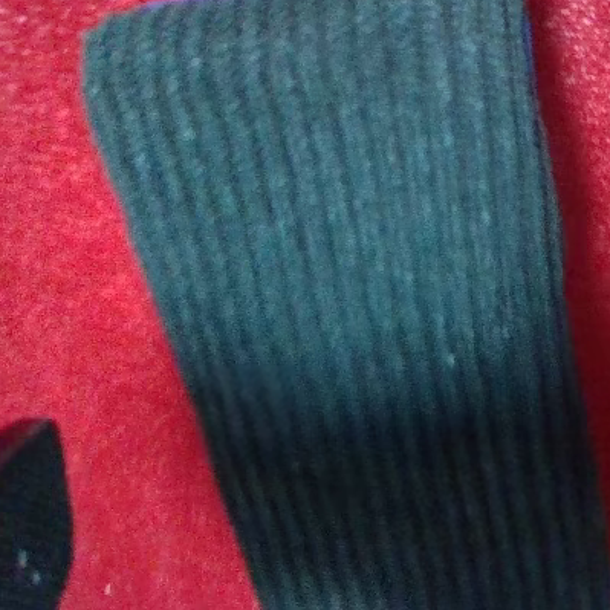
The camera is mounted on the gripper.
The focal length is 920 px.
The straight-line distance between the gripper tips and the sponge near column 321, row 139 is 5 centimeters.
